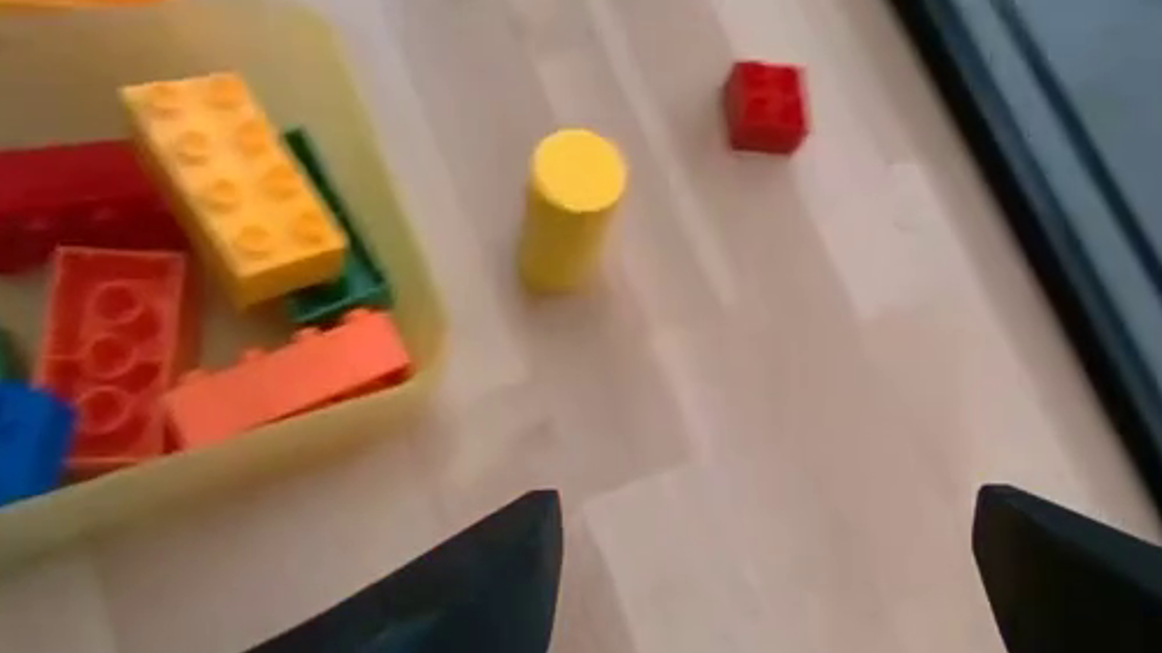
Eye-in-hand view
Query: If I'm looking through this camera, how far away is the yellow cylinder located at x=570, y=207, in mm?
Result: Roughly 229 millimeters.
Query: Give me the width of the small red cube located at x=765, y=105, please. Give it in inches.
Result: Roughly 1.4 inches.
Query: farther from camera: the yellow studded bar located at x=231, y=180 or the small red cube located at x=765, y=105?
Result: The small red cube.
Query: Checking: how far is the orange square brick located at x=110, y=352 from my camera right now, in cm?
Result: Roughly 21.4 centimeters.
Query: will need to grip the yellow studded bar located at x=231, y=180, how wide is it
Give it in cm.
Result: Roughly 3.6 centimeters.
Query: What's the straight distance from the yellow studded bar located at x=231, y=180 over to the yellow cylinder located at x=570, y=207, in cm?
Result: Roughly 9.5 centimeters.
